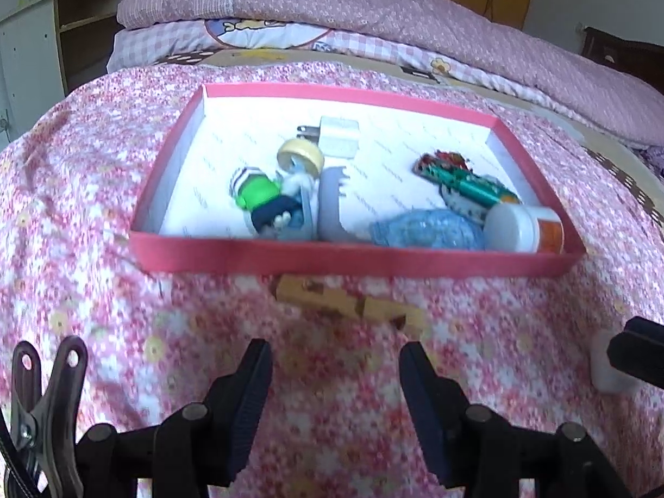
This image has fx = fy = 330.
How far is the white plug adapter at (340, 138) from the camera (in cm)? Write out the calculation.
Actual size ≈ 2.7 cm
Endpoints: (319, 136), (358, 140)
Apparent size = sqrt((358 - 319)^2 + (140 - 136)^2) = 39 px
Depth = focal length * actual size / apparent size = 330 * 2.7 / 39 = 22.8 cm
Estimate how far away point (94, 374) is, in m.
0.118
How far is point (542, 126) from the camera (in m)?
0.490
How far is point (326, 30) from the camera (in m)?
0.589
